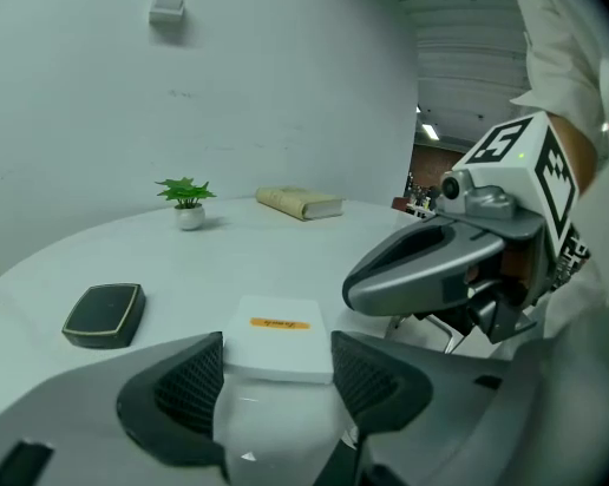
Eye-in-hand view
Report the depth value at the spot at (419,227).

0.146 m, roughly.

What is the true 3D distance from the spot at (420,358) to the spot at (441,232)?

My estimate is 0.110 m.

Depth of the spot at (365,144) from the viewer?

Estimated at 0.975 m.

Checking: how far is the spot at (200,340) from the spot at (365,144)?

Looks like 1.178 m.

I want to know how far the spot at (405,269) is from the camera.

The depth is 0.108 m.

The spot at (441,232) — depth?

Its depth is about 0.126 m.

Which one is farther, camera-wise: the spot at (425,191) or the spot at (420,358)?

The spot at (425,191).

